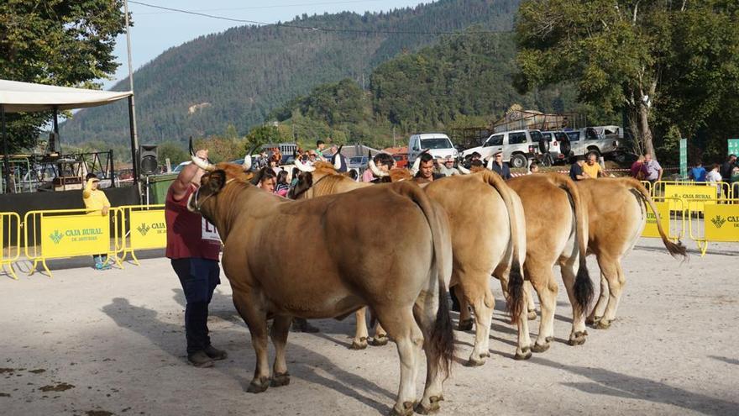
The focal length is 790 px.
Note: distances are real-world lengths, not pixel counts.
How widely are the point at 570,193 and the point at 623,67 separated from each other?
29913 millimetres

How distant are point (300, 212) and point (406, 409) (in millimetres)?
1902

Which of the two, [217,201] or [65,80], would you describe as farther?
[65,80]

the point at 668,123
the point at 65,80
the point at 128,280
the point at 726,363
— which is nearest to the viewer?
the point at 726,363

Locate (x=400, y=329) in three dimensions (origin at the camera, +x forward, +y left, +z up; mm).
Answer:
(6219, -249, -957)

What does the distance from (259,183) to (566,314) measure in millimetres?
4440

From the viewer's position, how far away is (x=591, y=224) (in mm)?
9734

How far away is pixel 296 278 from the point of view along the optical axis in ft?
21.7

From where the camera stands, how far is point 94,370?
811cm

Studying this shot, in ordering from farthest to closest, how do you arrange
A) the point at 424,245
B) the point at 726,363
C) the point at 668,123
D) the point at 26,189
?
the point at 668,123
the point at 26,189
the point at 726,363
the point at 424,245

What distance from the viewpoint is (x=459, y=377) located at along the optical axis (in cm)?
748

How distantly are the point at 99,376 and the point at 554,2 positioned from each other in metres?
36.3

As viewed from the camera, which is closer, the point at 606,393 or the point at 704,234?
the point at 606,393

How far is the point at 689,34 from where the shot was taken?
3638 cm

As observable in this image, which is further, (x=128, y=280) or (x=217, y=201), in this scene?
(x=128, y=280)

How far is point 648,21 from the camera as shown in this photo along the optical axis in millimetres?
39062

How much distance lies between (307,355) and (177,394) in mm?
1825

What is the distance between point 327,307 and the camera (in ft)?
21.6

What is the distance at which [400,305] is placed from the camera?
620cm

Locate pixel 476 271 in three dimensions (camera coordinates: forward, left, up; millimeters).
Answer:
(8086, -1101, -657)

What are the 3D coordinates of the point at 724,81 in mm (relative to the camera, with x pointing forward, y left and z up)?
(37156, -16773, 5955)

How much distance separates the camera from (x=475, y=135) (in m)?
67.2

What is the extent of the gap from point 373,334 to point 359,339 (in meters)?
0.89
